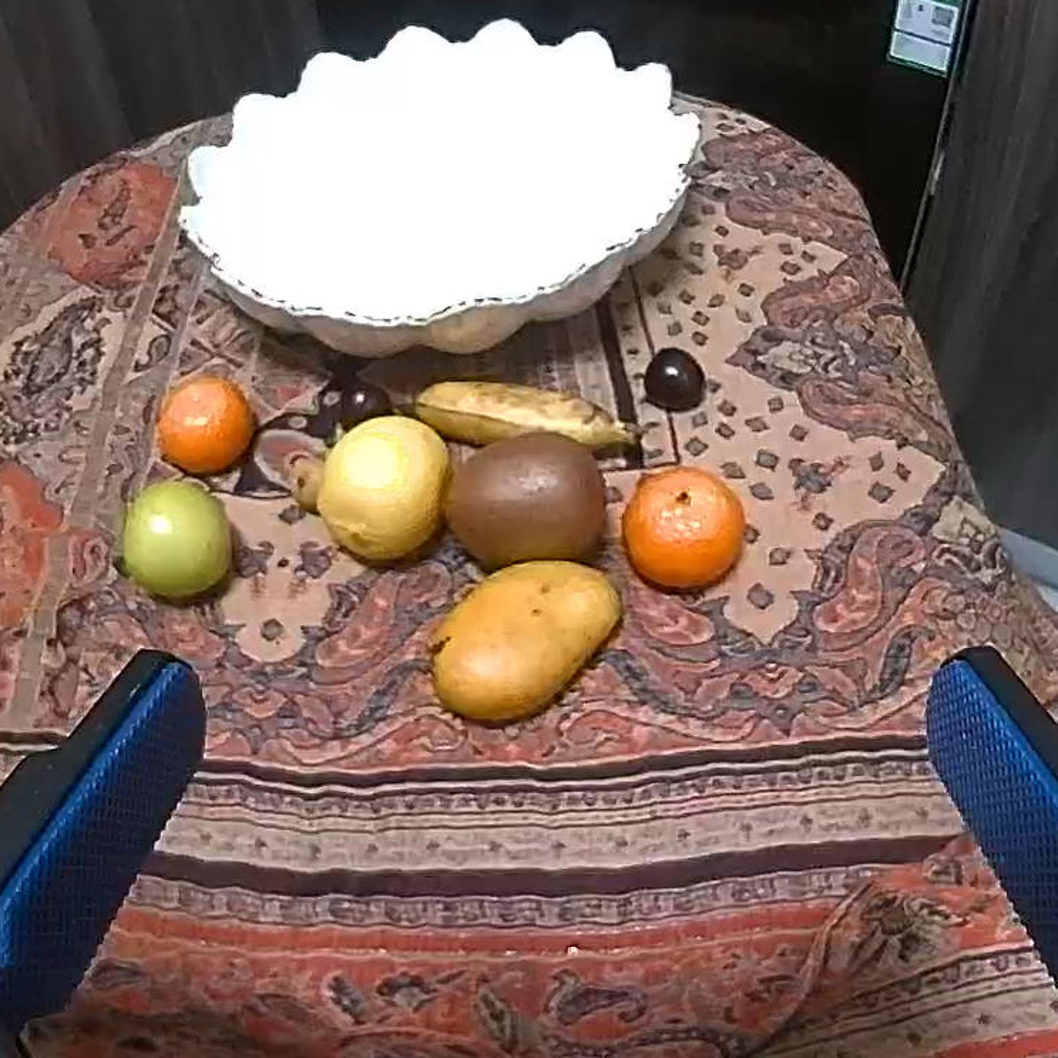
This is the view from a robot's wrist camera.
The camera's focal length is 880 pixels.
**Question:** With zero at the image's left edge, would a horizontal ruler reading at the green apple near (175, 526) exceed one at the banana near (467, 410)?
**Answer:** no

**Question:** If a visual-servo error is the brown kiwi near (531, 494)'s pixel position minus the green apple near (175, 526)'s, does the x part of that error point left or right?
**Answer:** right

